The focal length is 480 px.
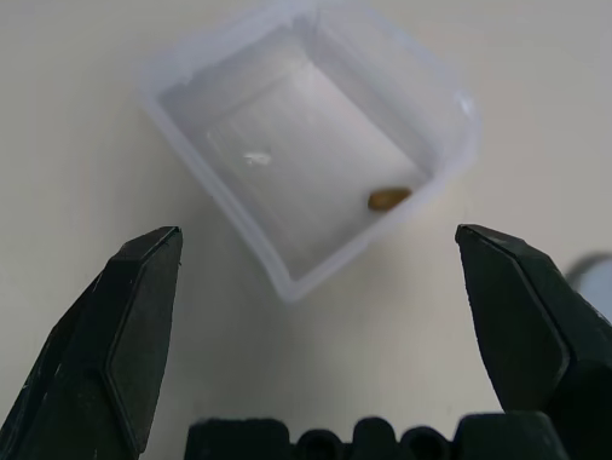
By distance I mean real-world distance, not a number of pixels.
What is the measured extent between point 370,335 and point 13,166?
18.4cm

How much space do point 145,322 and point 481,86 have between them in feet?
0.740

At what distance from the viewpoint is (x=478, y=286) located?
0.114 meters

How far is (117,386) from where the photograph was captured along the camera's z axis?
79 mm

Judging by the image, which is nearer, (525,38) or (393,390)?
(393,390)

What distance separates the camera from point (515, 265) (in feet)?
0.323

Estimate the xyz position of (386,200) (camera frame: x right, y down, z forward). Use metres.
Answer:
(0.036, -0.014, 0.220)

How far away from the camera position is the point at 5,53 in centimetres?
25.1

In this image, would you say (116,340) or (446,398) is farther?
(446,398)

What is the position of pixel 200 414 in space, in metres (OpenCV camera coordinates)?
(-0.040, 0.070, 0.181)

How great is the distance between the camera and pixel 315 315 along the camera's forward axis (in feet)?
0.655

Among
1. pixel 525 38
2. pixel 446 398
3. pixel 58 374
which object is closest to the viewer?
pixel 58 374

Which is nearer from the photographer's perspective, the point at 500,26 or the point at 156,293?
the point at 156,293

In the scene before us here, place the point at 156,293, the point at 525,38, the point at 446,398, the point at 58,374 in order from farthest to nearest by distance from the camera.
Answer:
the point at 525,38 > the point at 446,398 > the point at 156,293 > the point at 58,374

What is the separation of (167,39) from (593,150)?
0.762 ft

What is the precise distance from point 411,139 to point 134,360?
0.184 metres

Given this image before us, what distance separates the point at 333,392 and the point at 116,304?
12.0 cm

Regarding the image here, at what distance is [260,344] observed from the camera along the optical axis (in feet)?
0.635

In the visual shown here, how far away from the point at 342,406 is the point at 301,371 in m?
0.020

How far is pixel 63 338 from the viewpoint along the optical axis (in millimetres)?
80

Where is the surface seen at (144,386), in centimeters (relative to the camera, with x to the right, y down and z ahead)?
(-3.1, 3.0, 9.2)

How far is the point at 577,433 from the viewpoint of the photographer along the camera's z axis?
0.271ft

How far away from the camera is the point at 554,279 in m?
0.095
